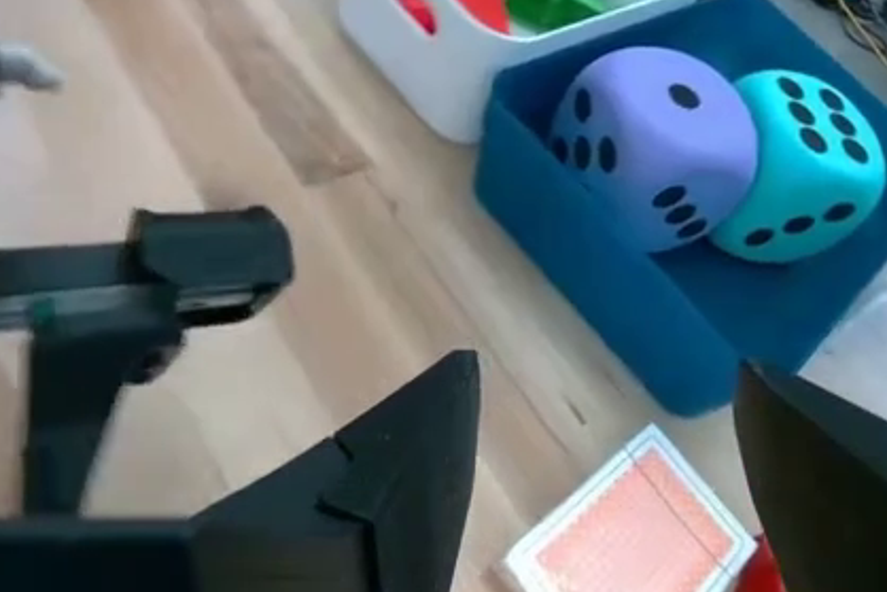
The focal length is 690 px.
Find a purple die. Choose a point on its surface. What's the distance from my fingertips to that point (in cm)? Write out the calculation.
Where the fingertips would meet: pixel (611, 383), depth ≈ 10.9 cm
Purple die: pixel (654, 126), depth ≈ 31.0 cm
Forward = object depth − fingertip depth = 31.0 − 10.9 = 20.1 cm
Right of the fingertips ≈ 3.9 cm
Down from the fingertips ≈ -8.1 cm
Total distance = √(forward² + right² + down²) = √(20.1² + 3.9² + (-8.1)²) = 22.0 cm
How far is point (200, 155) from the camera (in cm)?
31.5
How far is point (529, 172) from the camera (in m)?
0.319
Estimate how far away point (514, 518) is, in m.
0.276
